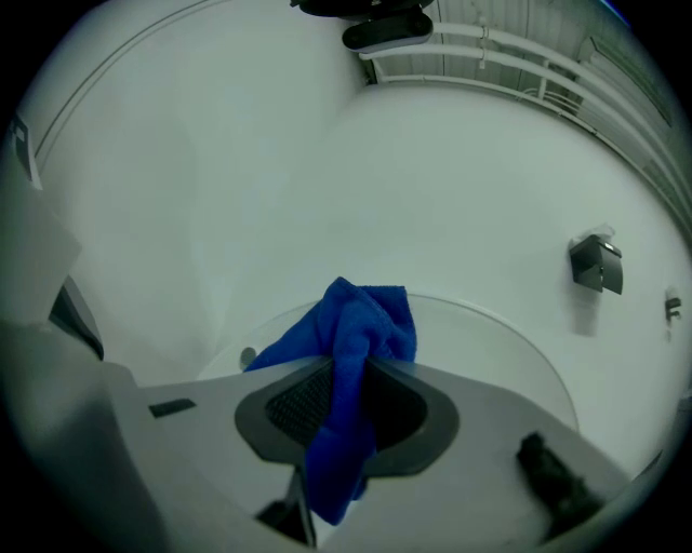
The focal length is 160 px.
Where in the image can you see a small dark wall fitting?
[596, 266]

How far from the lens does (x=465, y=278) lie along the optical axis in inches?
12.95

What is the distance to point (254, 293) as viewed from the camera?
1.571 ft

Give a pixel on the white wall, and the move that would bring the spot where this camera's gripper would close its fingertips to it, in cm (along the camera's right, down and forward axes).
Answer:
[323, 162], offset (-10.2, -53.8, 51.2)

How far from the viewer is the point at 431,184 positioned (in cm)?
43.5

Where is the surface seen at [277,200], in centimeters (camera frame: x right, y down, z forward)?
(-29.7, -31.0, 61.2)

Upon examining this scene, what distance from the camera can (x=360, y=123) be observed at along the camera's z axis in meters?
0.682

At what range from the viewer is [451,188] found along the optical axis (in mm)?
412

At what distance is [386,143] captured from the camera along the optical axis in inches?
22.14

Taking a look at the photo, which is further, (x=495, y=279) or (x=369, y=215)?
(x=369, y=215)

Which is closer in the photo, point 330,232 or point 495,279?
point 495,279

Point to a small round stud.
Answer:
(248, 355)

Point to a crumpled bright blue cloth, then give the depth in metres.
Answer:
(362, 323), 0.104 metres

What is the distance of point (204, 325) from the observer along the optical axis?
0.423m

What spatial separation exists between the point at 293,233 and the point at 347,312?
1.552ft

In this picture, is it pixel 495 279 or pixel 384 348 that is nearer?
pixel 384 348

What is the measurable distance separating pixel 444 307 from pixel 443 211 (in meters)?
0.261

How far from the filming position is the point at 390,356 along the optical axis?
10.6cm

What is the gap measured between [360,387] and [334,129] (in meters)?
1.087

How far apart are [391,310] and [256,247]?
0.580m

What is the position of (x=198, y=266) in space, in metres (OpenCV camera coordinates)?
(-0.454, -0.027, 0.390)
